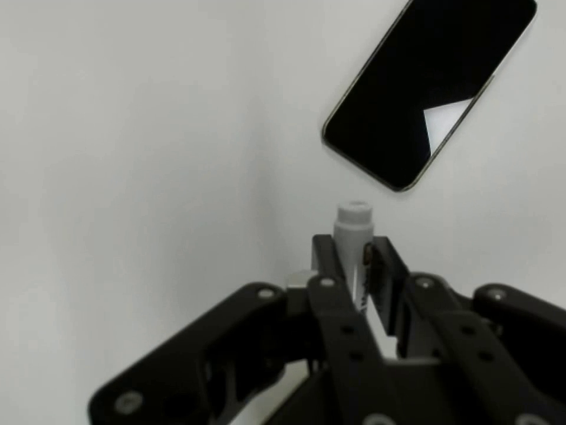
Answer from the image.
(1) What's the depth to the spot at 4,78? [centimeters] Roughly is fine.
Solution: 35
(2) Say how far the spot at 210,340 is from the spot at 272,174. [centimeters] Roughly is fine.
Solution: 22
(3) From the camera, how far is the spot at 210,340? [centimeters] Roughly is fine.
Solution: 10
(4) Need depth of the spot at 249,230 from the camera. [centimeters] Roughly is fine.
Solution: 32
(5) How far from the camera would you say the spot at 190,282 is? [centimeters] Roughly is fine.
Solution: 33
